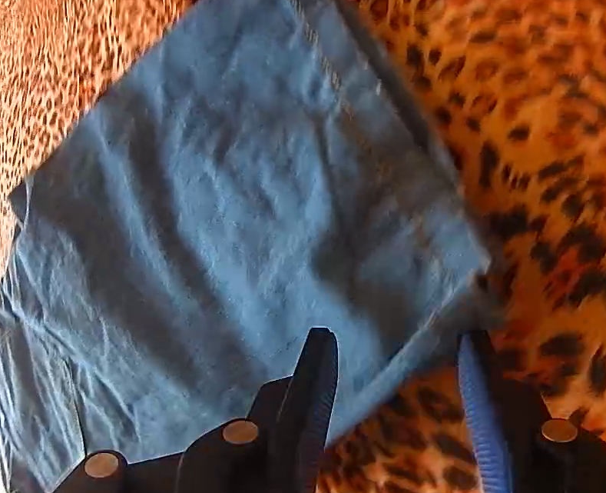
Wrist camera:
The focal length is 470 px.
[request] How far is the spot at 236,50 from where the picture was taken, in cm?
[reply] approx. 23 centimeters
[request] Could you check which is nearer to the camera, the spot at 351,347 or the spot at 113,324?
[reply] the spot at 351,347
[request] Need the camera-distance difference: the spot at 186,31 minus the spot at 352,301. I need it in cm.
[reply] approx. 6 centimeters
[request] The spot at 299,188 — depth, in cm?
[reply] approx. 20 centimeters
[request] Quick one: depth of the spot at 302,36, in cm?
[reply] approx. 21 centimeters
[request] Measure the spot at 186,31 to the spot at 113,324, straight line. I need it in cm.
[reply] approx. 18 centimeters
